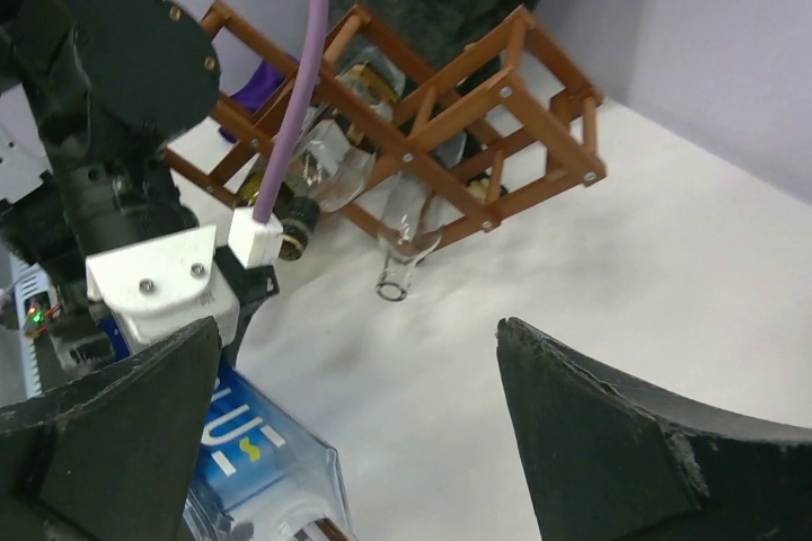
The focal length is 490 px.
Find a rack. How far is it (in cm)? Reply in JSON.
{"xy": [574, 168], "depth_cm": 40.2}
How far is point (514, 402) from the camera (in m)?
0.133
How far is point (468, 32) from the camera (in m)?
0.576
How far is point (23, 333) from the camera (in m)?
0.543
